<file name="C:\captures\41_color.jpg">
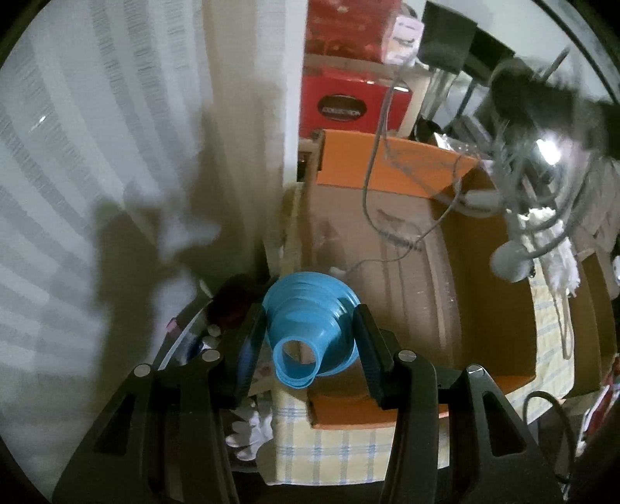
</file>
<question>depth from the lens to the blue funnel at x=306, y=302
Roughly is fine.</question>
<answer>Around 4 inches</answer>
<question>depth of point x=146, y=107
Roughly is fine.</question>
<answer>Around 5 inches</answer>
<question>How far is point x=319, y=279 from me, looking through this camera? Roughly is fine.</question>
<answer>Around 5 inches</answer>
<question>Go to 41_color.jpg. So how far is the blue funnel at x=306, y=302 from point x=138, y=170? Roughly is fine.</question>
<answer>Around 8 inches</answer>
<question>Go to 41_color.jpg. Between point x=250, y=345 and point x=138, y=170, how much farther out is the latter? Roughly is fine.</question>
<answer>Around 3 inches</answer>
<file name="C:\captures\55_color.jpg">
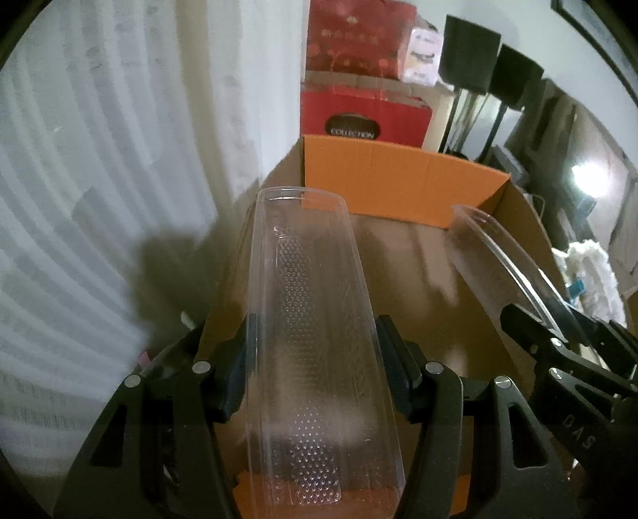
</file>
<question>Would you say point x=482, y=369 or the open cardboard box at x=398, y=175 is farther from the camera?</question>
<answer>The open cardboard box at x=398, y=175</answer>
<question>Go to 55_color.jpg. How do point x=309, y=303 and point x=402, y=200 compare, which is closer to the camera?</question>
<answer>Point x=309, y=303</answer>
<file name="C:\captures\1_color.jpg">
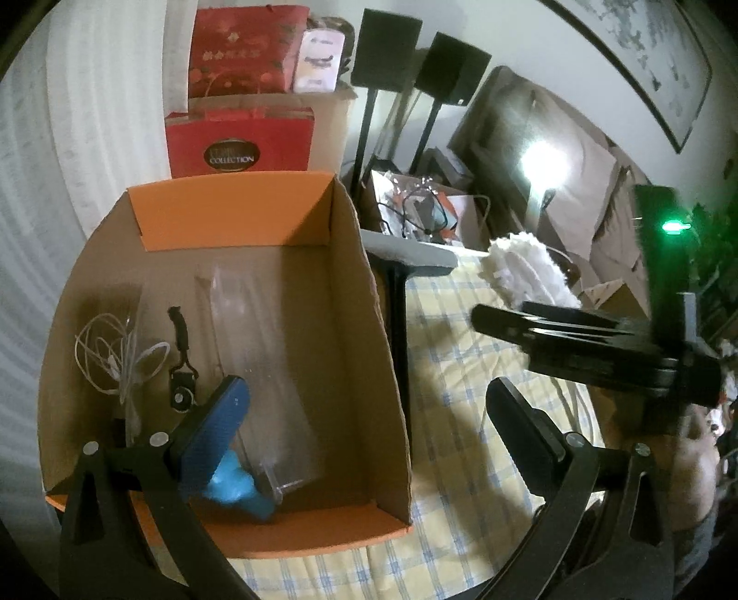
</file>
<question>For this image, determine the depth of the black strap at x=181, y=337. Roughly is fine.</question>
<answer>Around 9 inches</answer>
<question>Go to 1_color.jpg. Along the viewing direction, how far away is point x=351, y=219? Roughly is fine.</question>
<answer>Around 10 inches</answer>
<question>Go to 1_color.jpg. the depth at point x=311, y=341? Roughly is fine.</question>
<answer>Around 11 inches</answer>
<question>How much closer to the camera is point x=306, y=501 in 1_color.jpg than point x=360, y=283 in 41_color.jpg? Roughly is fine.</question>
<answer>4 inches</answer>
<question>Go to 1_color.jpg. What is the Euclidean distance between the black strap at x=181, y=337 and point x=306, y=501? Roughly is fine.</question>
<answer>Around 7 inches</answer>
